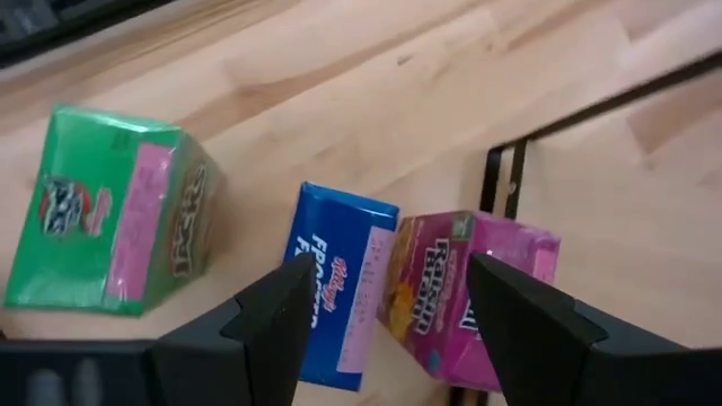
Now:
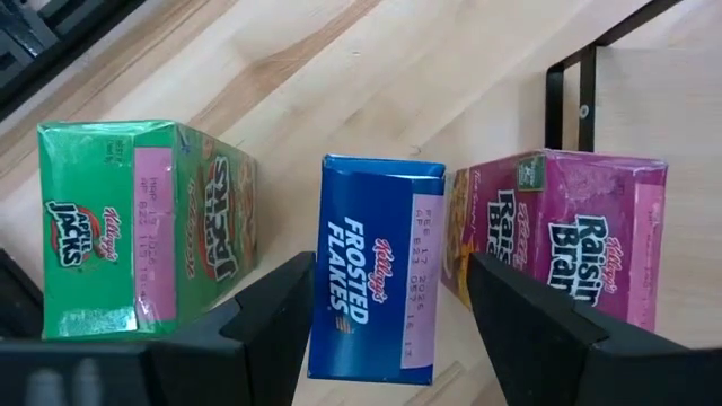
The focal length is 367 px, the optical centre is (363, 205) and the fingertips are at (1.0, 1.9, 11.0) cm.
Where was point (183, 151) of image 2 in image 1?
[181, 154]
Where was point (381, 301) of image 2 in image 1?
[330, 310]
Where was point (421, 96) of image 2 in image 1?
[384, 148]
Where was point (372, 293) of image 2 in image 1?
[324, 302]
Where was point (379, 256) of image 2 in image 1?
[335, 271]
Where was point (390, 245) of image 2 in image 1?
[346, 264]
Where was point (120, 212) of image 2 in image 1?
[113, 195]
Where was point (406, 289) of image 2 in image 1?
[352, 302]
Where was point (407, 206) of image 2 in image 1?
[365, 235]
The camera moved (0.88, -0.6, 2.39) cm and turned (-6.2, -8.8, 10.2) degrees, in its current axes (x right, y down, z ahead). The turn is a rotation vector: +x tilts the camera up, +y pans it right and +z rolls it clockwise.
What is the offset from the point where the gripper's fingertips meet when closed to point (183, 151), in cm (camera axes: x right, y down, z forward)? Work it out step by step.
In image 1: (181, 154)
Lens distortion: small
Corrected for the turn = (181, 154) rotated by (6.2, 8.8, -10.2) degrees = (235, 144)
Disparity in x = 235 - 183 = 52 px
Pixels from centre = 235 - 363 = -128 px
Depth = (focal length * move right - pixels from centre * move ahead) / disparity = (367 * 0.88 - (-128) * 2.39) / 52 = (322.96 - (-305.92)) / 52 = 628.88 / 52 = 12.1 cm
Right of the camera = (x - centre x) * depth / focal length = (183 - 363) * 12.1 / 367 = -5.9 cm
Down from the camera = (y - centre y) * depth / focal length = (151 - 205) * 12.1 / 367 = -1.8 cm
Offset = (right, down, depth) - fingertips = (-5.9, -1.8, 12.1) - (1.0, 1.9, 11.0) = (-6.9, -3.7, 1.1) cm
Would the fingertips close on that exact spot? no
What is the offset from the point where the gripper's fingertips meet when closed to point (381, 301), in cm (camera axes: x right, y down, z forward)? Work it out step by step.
In image 1: (330, 310)
Lens distortion: small
Corrected for the turn = (330, 310) rotated by (6.2, 8.8, -10.2) degrees = (402, 268)
Disparity in y = 268 - 301 = -33 px
Pixels from centre = 268 - 205 = 63 px
Depth = (focal length * move down - pixels from centre * move ahead) / disparity = (367 * (-0.6) - 63 * 2.39) / (-33) = (-220.2 - 150.57) / (-33) = -370.77 / (-33) = 11.2 cm
Right of the camera = (x - centre x) * depth / focal length = (381 - 363) * 11.2 / 367 = 0.5 cm
Down from the camera = (y - centre y) * depth / focal length = (301 - 205) * 11.2 / 367 = 2.9 cm
Offset = (right, down, depth) - fingertips = (0.5, 2.9, 11.2) - (1.0, 1.9, 11.0) = (-0.5, 1.0, 0.2) cm
Would the fingertips close on that exact spot? maybe
